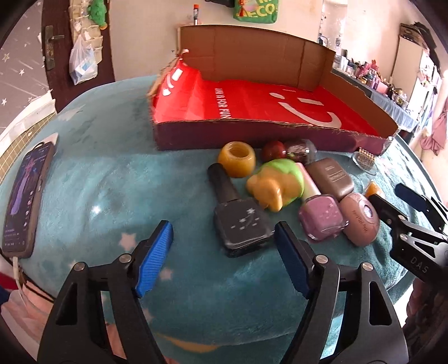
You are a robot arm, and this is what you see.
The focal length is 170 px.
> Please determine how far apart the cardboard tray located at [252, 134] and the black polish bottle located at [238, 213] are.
Around 8.4 cm.
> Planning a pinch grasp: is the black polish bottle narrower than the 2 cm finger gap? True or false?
False.
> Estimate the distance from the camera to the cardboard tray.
Around 16.3 cm.
